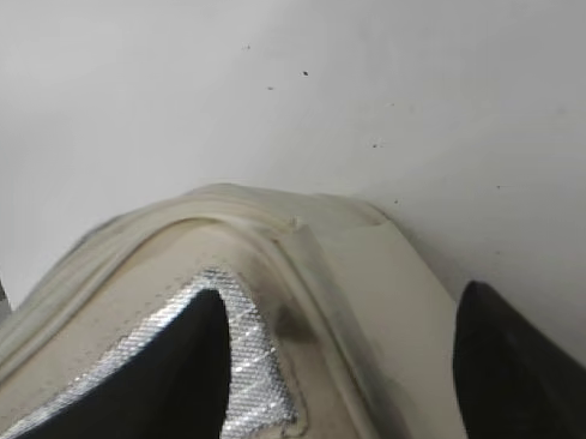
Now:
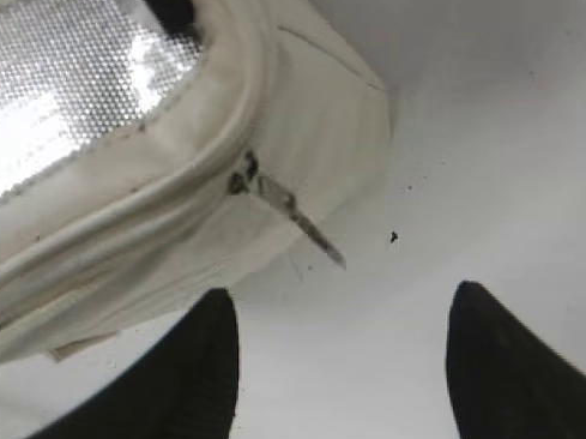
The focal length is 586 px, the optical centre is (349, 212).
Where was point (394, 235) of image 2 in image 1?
out of view
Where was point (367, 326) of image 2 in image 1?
out of view
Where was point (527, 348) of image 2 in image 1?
on the gripper
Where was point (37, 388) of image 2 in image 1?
out of view
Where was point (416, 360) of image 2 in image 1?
out of view
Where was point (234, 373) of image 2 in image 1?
on the gripper
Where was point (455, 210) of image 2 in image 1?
out of view
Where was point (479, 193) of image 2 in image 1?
out of view
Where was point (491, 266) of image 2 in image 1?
out of view
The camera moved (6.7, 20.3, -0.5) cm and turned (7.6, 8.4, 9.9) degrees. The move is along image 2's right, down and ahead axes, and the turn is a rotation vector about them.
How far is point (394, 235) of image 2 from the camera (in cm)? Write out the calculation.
In image 1: out of view, so can't triangulate
Depth by eye: about 23.2 cm
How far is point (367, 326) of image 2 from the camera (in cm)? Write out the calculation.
In image 1: out of view, so can't triangulate
Depth by eye: about 23.3 cm
